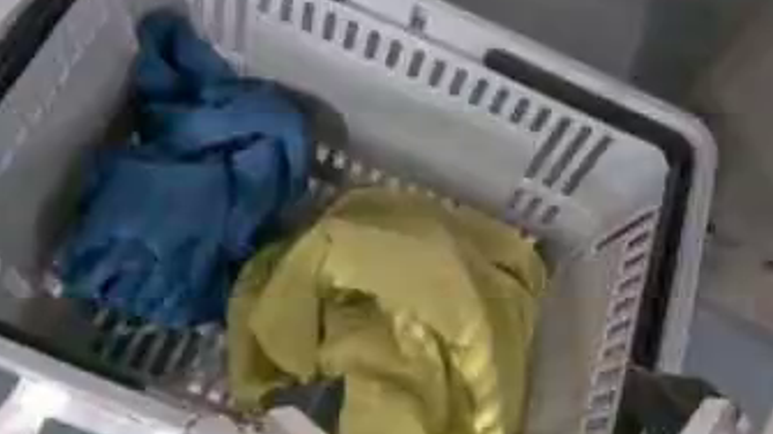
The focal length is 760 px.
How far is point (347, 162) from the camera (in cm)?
65.7
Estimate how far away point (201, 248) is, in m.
0.551
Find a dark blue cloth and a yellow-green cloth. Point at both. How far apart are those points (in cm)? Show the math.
Dark blue cloth: at (185, 174), depth ~ 54.3 cm
Yellow-green cloth: at (393, 317), depth ~ 53.6 cm
Gap in the image plane ~ 18.0 cm
Depth gap = 54.3 - 53.6 = 0.7 cm
Total distance = sqrt(gap in the image plane**2 + depth gap**2) = sqrt(18.0**2 + 0.7**2) = 18.0 cm
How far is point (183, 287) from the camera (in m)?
0.557
